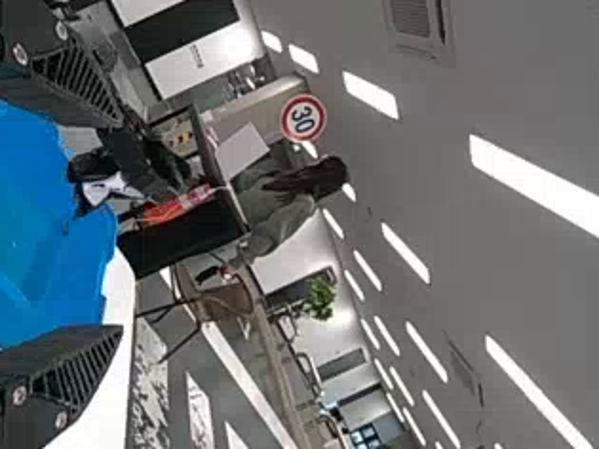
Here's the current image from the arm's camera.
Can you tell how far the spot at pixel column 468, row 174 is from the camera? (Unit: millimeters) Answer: Maybe 3419 millimeters.
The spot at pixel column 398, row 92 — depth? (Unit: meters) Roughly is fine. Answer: Roughly 3.87 meters.
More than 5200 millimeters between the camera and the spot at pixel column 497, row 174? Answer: no
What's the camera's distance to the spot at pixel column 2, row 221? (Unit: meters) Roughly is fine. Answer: Somewhere near 0.48 meters.
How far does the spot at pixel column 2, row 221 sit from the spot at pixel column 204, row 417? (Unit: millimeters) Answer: I'd say 2979 millimeters.
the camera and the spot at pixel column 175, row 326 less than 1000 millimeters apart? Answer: no
